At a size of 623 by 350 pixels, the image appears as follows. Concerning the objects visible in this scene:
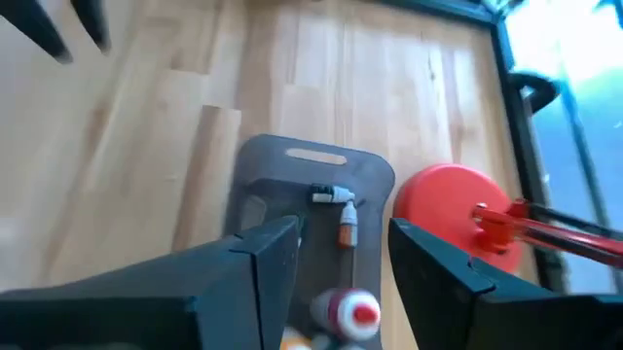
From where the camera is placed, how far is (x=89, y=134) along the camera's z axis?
312 millimetres

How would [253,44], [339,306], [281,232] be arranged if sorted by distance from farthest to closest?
[253,44]
[339,306]
[281,232]

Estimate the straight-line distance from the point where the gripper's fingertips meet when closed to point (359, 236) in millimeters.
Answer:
237

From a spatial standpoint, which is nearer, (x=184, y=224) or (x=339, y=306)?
(x=339, y=306)

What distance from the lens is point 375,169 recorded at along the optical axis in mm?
372

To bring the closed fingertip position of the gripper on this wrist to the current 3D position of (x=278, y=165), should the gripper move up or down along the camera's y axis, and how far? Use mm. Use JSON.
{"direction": "up", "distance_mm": 30}

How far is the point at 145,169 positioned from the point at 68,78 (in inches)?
5.17

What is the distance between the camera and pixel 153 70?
1.153 feet

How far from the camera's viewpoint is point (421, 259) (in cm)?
8.0

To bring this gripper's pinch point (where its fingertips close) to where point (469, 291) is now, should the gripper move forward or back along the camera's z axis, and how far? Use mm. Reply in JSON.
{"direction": "back", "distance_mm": 49}

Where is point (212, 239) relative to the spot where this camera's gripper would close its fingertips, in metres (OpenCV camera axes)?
(-0.110, 0.042, 0.195)

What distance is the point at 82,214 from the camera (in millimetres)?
286

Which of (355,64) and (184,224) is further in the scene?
(355,64)

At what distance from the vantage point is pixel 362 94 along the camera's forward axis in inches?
15.97

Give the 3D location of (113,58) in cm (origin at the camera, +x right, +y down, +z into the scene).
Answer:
(-22.4, -13.0, 34.6)

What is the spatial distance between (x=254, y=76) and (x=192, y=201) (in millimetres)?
167

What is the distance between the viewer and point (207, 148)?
0.335 m

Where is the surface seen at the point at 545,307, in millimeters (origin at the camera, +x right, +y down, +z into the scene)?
(31, 18, 43)

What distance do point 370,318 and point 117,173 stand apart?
0.875 ft

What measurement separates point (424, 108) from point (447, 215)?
155 mm

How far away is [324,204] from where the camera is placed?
342 mm

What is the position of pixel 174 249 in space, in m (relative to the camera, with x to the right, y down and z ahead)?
(-0.132, 0.068, 0.294)

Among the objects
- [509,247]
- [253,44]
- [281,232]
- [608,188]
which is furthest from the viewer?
[608,188]

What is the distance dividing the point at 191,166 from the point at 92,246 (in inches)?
4.36

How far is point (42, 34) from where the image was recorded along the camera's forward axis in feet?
0.549

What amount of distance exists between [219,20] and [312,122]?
0.177 m

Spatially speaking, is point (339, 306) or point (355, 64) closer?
point (339, 306)
